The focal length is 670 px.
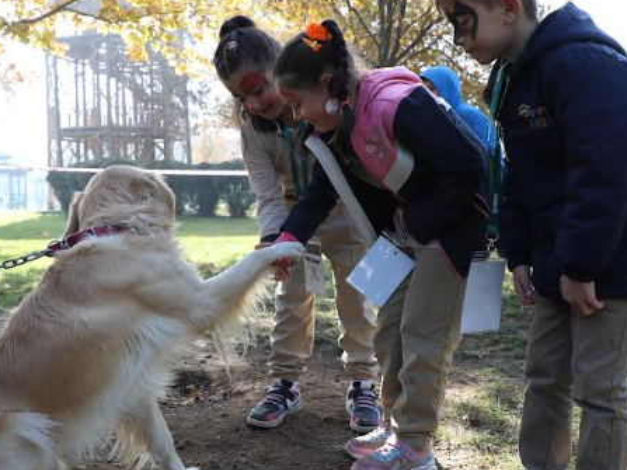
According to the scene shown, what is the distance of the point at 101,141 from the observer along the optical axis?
28.2m

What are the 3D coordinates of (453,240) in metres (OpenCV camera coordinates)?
(0.57, 0.02, 2.80)

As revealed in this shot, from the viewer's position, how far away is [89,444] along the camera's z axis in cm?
283

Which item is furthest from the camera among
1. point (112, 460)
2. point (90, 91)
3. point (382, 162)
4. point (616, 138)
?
point (90, 91)

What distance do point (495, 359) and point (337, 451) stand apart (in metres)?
1.85

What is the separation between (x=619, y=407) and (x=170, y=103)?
29885mm

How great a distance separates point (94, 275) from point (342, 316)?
59.0 inches

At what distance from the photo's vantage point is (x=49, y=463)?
2663 millimetres

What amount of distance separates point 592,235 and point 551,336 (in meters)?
0.57

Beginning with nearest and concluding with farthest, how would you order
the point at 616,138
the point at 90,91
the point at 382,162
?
the point at 616,138 < the point at 382,162 < the point at 90,91

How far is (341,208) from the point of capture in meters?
3.66

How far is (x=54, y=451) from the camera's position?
2691 millimetres

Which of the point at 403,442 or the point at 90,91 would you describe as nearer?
the point at 403,442

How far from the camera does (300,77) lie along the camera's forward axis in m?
2.75

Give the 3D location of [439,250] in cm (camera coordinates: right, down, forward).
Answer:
(52, 6, 283)

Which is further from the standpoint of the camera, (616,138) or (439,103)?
(439,103)

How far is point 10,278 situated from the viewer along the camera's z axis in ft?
27.2

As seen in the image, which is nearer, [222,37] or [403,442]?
[403,442]

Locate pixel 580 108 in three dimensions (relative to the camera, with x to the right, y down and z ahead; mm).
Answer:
(849, -404, 2212)

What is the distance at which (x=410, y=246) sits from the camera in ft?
9.55

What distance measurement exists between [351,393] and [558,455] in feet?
4.39

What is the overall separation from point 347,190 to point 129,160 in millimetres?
24687

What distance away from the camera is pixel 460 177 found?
2.66 metres
